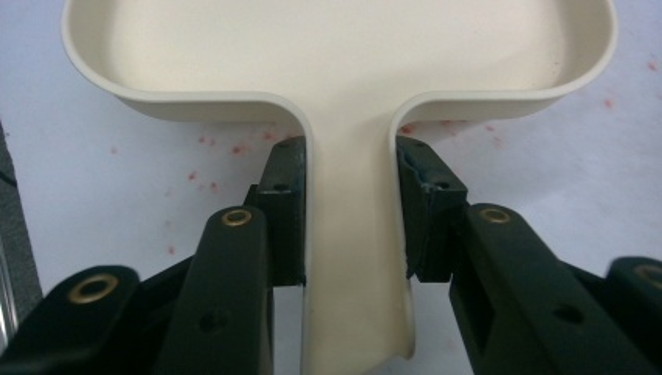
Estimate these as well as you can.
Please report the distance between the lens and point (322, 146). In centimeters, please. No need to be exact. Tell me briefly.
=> From the lens, point (322, 146) is about 11 centimeters away.
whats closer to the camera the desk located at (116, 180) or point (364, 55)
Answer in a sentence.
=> Of the desk located at (116, 180) and point (364, 55), the shallower in depth is point (364, 55).
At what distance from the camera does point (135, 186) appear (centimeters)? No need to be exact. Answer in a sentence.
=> The estimated depth of point (135, 186) from the camera is 15 centimeters.
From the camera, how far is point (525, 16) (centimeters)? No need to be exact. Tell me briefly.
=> Measured from the camera, point (525, 16) is 11 centimeters away.
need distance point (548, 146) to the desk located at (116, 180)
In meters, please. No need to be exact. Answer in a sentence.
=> In the real scene, point (548, 146) and the desk located at (116, 180) are separated by 0.19 meters, point to point.
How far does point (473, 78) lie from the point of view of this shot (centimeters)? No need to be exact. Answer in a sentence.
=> From where the picture was taken, point (473, 78) is about 11 centimeters away.
